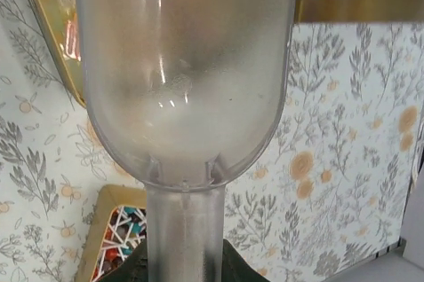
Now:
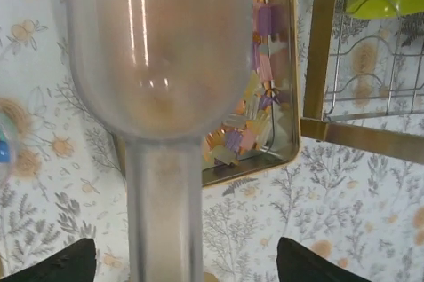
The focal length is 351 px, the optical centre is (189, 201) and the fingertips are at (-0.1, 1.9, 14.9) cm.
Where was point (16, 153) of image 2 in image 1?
out of view
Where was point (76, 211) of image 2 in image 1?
[17, 136]
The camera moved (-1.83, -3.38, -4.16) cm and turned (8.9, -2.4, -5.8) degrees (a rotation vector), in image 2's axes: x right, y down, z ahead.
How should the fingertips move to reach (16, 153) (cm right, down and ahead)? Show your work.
In image 1: out of view, so can't triangulate
Estimated depth ~ 31.8 cm
Right of the camera ~ -15.9 cm
Down from the camera ~ -4.4 cm
From the fingertips = (right, down, depth) - fingertips = (-15.9, -4.4, 31.8) - (-0.1, 1.9, 14.9) = (-15.8, -6.3, 16.9) cm
Would the fingertips close on that exact spot? no
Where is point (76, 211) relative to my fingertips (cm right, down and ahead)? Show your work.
In image 1: (17, 136)
Lens distortion: small
Without the rotation = (17, 136) rotated by (-8.9, 2.4, 5.8) degrees = (42, 176)
Parallax in y = 176 - 211 = -35 px
Pixels from centre = 176 - 201 = -25 px
Depth = (focal length * move down - pixels from centre * move ahead) / parallax = (351 * (-3.38) - (-25) * (-4.16)) / (-35) = (-1186.38 - 104) / (-35) = -1290.38 / (-35) = 36.9 cm
Right of the camera = (x - centre x) * depth / focal length = (76 - 189) * 36.9 / 351 = -11.9 cm
Down from the camera = (y - centre y) * depth / focal length = (211 - 201) * 36.9 / 351 = 1.1 cm
From the fingertips = (right, down, depth) - fingertips = (-11.9, 1.1, 36.9) - (-0.1, 1.9, 14.9) = (-11.8, -0.8, 22.0) cm
Would the fingertips close on that exact spot? no
